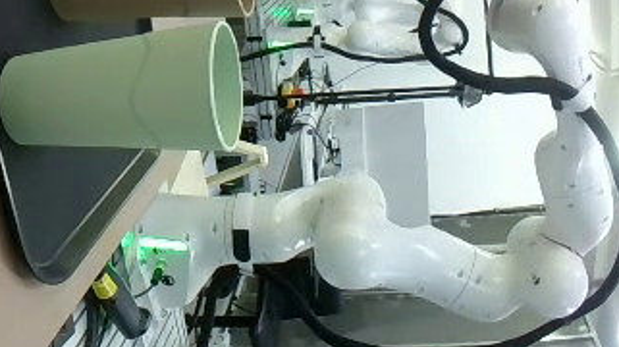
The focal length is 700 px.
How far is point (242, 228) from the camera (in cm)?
106.5
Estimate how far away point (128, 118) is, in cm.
43.3
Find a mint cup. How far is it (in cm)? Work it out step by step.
Pixel: (161, 87)
Opposite edges: (120, 39), (120, 147)
Size in pixels = 147 - 39 = 108 px
Actual size ≈ 6.9 cm
Depth = focal length · actual size / size in pixels = 700 · 6.9 / 108 = 44.7 cm
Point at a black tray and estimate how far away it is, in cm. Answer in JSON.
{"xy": [62, 193], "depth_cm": 59.7}
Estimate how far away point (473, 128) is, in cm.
352.4
